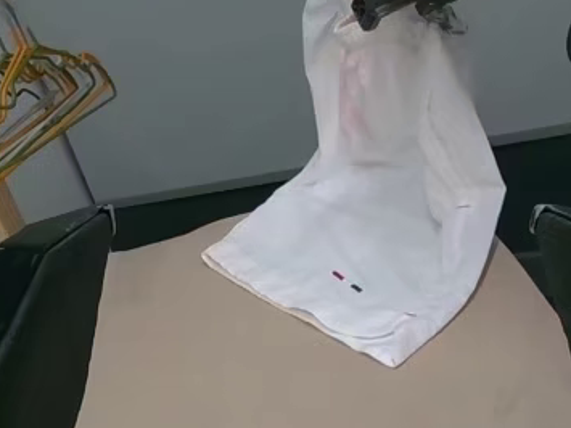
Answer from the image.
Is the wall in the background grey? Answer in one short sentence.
Yes, the wall is grey.

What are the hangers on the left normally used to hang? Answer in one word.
Clothes

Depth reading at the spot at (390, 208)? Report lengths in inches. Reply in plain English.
That's 22.6 inches.

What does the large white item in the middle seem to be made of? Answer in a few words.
Fabric or cloth

